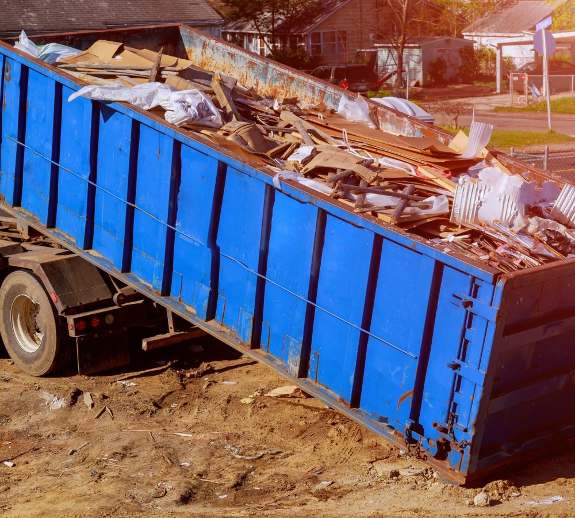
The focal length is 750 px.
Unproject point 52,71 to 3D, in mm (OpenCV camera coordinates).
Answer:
(-2209, -1761, 7039)

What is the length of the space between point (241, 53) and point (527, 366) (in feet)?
18.7

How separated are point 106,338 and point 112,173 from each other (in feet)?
5.26

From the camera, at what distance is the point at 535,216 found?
5.49 m

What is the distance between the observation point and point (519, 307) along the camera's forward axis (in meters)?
4.61

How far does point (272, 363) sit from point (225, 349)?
2243mm

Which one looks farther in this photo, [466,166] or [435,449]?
[466,166]

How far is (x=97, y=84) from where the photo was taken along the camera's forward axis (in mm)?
7438

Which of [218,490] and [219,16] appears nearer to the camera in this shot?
[218,490]

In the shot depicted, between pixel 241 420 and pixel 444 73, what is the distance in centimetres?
3914

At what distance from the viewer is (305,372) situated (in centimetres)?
562

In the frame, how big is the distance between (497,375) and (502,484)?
0.78m

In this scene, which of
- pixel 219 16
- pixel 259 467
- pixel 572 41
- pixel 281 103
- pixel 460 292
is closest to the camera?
pixel 460 292

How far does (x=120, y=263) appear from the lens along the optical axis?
6.83 m

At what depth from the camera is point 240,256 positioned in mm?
5875

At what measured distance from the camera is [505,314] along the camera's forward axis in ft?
14.6

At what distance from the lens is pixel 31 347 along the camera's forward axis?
7.45 metres

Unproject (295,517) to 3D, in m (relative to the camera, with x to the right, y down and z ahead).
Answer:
(0.05, 1.61, 4.69)

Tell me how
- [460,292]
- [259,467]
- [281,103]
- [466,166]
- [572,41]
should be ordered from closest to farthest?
[460,292], [259,467], [466,166], [281,103], [572,41]

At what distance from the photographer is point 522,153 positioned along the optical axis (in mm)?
17297

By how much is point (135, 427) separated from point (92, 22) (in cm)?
2149

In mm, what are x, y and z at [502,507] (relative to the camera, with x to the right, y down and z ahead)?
(1357, 1563, 4727)

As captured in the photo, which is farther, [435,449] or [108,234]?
[108,234]
